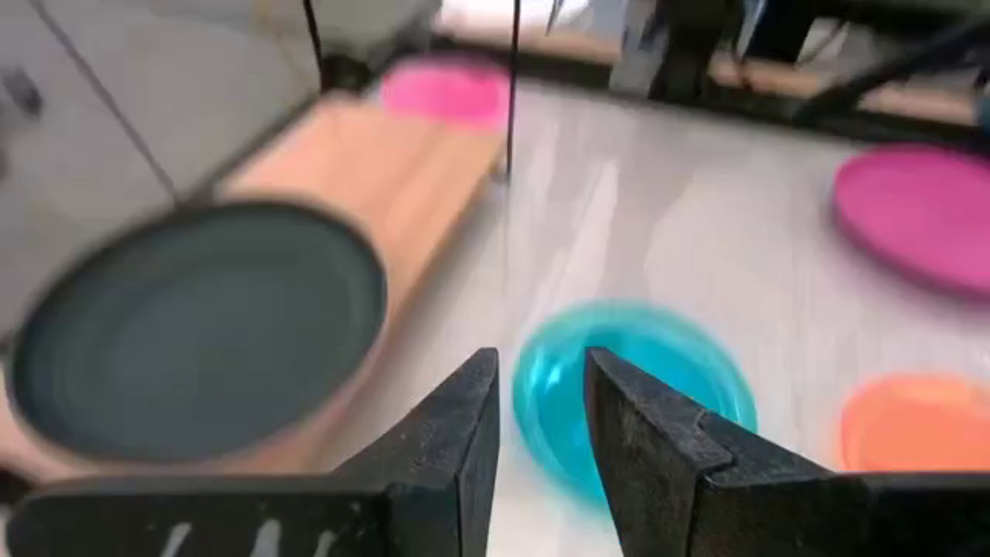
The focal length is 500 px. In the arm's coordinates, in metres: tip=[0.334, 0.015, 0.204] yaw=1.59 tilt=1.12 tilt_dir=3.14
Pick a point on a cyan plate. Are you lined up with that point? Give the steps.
Cyan plate: pixel (682, 369)
Spot straight below the gripper: below the image
Gap right in the image ~ 0.131 m
Gap up in the image ~ 0.144 m
Image right, in the arm's axes = (cos(yaw), sin(yaw)) = (cos(1.59), sin(1.59)) = (-0.019, 1.000)
Image up, in the arm's axes = (-sin(yaw), cos(yaw)) = (-1.000, -0.019)
Move = gap right * image right + gap up * image up = 0.131 * (-0.019, 1.000) + 0.144 * (-1.000, -0.019) = (-0.146, 0.128) m
Target = tip + move = (0.334, 0.015) + (-0.146, 0.128) = (0.188, 0.143) m
Length of the move = sqrt((-0.146)**2 + 0.128**2) = 0.194 m
Lined up (within 0.02 m)? 0.194 >= 0.02, so no
